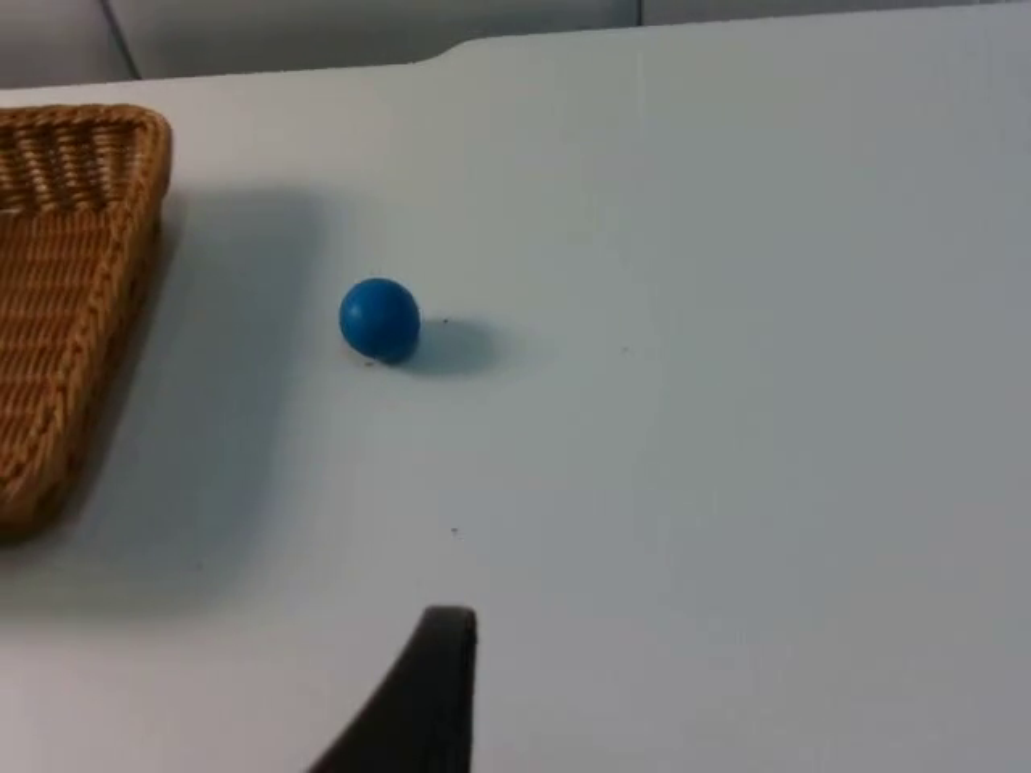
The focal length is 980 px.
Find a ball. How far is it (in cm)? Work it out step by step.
Pixel: (380, 318)
Opposite edges: (340, 306), (419, 332)
Span in pixels = √((419 - 340)² + (332 - 306)²) = 83 px
Physical span ≈ 4.3 cm
Depth = focal length · physical span / span in pixels = 980 · 4.3 / 83 = 50.8 cm
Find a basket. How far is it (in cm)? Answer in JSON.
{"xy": [65, 276], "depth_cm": 56.7}
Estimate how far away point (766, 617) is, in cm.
41.6
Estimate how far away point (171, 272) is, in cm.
58.6
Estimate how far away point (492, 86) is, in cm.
70.9
